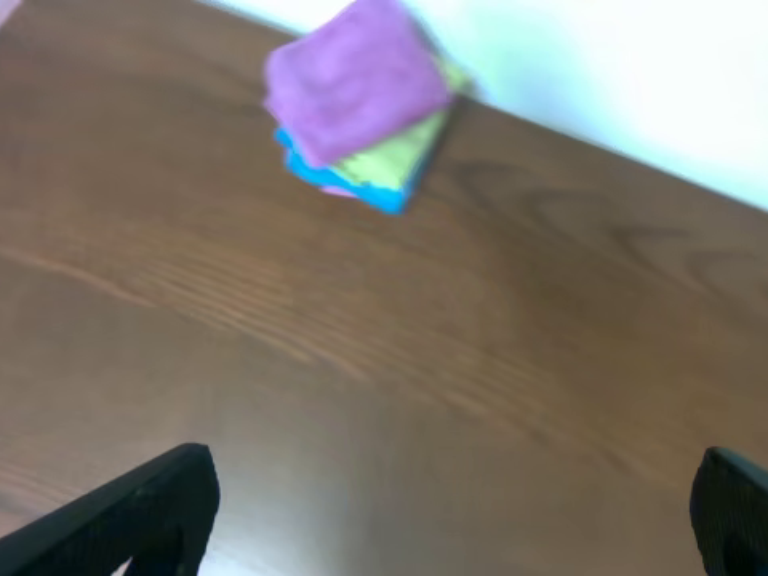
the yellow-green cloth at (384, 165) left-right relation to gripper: left
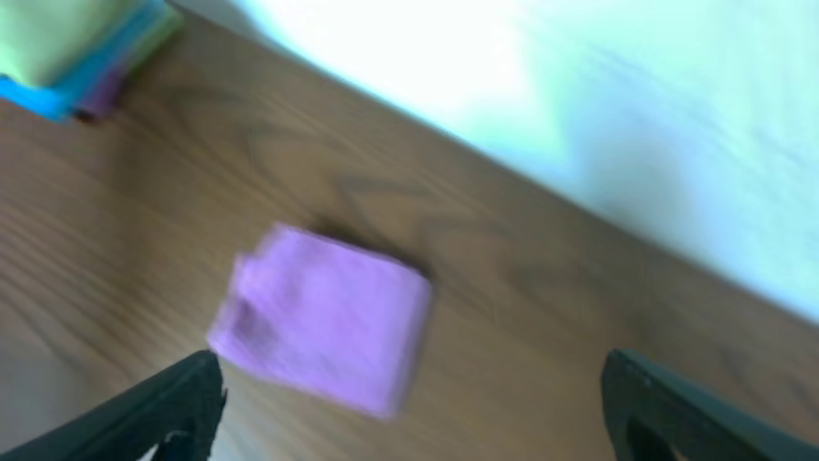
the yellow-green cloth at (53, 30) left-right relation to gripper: left
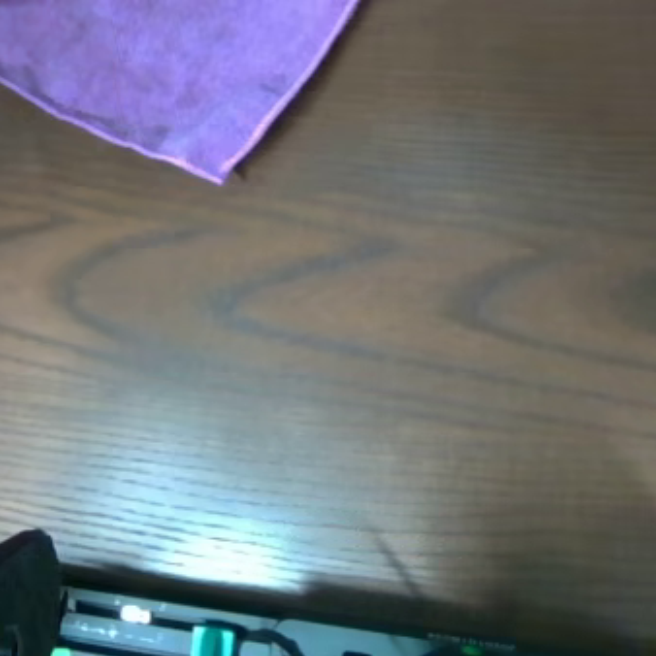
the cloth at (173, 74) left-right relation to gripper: left
